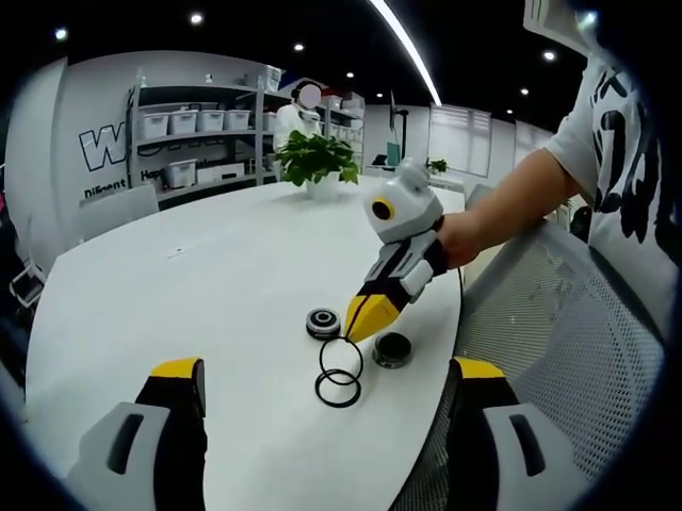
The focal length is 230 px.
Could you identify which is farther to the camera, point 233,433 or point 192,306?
point 192,306

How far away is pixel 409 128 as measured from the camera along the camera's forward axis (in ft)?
15.704

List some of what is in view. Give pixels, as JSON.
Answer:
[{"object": "mesh chair", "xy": [544, 310]}]

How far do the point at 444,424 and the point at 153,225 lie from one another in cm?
98.4

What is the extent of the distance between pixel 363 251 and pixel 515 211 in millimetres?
324

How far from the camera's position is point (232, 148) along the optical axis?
8.265ft

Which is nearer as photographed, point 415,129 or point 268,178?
point 268,178

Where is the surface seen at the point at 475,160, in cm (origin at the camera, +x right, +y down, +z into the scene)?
(336.4, -234.3, 421.0)

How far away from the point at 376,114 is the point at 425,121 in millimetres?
1260

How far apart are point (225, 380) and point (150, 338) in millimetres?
142

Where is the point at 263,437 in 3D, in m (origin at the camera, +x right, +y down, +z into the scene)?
(-0.061, 0.155, 0.143)

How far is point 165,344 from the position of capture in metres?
0.217

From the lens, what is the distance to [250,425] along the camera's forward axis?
0.498 ft

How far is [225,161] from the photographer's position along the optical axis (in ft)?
8.305

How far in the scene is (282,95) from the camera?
90.61 inches

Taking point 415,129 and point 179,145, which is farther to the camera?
point 415,129

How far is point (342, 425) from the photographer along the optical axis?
0.531 ft

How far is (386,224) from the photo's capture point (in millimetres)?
242
